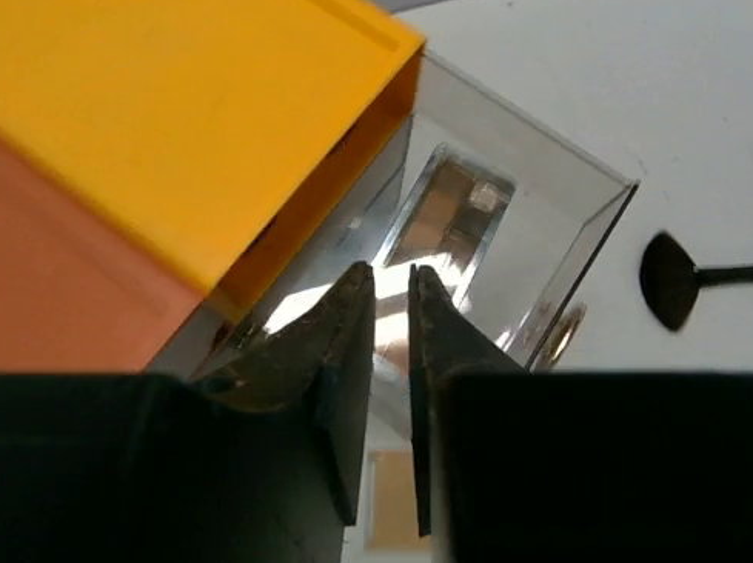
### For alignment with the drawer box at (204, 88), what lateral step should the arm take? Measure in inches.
Left by 3.7 in.

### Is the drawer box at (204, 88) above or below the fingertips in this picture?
Above.

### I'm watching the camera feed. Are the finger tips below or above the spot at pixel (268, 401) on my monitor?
Above.

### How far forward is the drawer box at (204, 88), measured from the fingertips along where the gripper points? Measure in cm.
13.9 cm.

